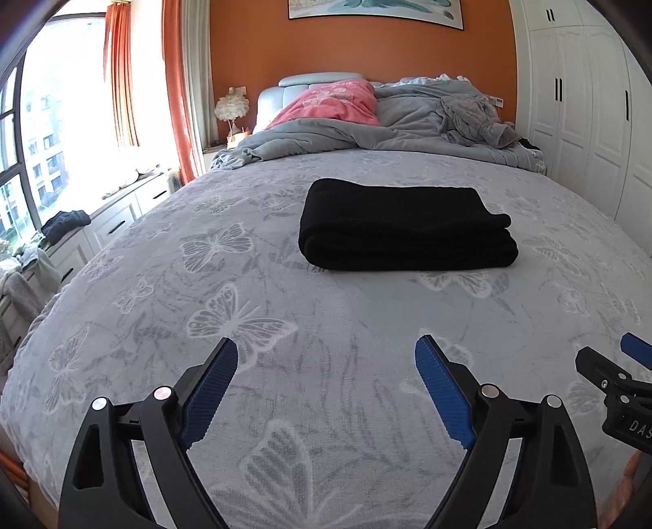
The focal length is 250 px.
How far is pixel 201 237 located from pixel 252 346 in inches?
10.37

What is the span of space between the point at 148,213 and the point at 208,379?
66.6cm

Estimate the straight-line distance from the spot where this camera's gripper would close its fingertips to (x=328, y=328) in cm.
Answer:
10.1

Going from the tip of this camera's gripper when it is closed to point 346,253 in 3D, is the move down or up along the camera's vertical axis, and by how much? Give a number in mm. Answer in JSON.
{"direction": "up", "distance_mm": 58}

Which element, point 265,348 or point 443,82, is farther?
point 443,82

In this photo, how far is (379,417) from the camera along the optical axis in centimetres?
15.9

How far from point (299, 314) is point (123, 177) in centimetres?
177.2

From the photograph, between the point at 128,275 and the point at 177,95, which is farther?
the point at 177,95

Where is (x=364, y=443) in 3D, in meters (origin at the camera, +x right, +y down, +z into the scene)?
(0.025, 0.116, 0.144)

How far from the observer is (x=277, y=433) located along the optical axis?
0.494ft

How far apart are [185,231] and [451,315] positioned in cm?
45.2

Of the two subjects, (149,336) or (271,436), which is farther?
(149,336)

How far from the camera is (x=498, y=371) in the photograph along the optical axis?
6.89 inches

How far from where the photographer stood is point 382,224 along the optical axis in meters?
0.281

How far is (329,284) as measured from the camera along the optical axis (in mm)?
279

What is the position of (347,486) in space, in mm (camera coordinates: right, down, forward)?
(13, 136, 118)

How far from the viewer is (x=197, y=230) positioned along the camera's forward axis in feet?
1.353

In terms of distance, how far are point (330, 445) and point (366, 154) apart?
976mm

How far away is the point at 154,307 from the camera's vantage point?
0.832ft

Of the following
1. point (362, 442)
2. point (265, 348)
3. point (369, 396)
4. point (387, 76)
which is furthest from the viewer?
point (387, 76)

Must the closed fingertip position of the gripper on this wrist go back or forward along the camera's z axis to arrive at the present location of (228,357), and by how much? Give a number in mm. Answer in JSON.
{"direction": "back", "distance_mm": 27}

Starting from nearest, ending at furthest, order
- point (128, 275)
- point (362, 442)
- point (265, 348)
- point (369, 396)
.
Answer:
1. point (362, 442)
2. point (369, 396)
3. point (265, 348)
4. point (128, 275)

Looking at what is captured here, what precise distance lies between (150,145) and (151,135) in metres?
0.081

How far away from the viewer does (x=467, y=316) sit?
231mm

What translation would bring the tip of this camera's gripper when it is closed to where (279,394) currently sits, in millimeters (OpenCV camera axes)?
(-37, 58, 46)

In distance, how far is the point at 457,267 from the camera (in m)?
0.291

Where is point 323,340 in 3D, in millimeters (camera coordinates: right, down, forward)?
(-4, 59, 219)
